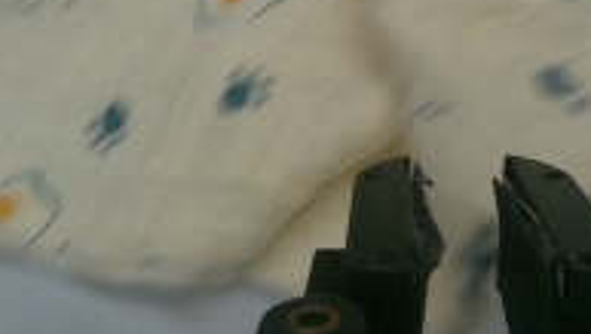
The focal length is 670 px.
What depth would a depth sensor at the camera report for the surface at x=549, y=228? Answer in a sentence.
The depth of the surface at x=549, y=228 is 8.1 cm.
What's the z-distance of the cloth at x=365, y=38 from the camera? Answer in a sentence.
The distance from the camera to the cloth at x=365, y=38 comes out to 19.4 cm.
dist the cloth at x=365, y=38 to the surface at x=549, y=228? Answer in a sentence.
In the real scene, the cloth at x=365, y=38 and the surface at x=549, y=228 are separated by 12.3 cm, point to point.
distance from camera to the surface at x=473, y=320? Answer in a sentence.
The depth at the surface at x=473, y=320 is 15.3 cm.
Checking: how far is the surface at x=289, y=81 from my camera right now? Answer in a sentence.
In this image, the depth of the surface at x=289, y=81 is roughly 19.9 cm.
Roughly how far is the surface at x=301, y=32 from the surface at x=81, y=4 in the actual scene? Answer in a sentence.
The Euclidean distance from the surface at x=301, y=32 to the surface at x=81, y=4 measures 8.2 cm.
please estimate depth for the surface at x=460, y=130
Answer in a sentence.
Measured from the camera, the surface at x=460, y=130 is 16.8 cm away.
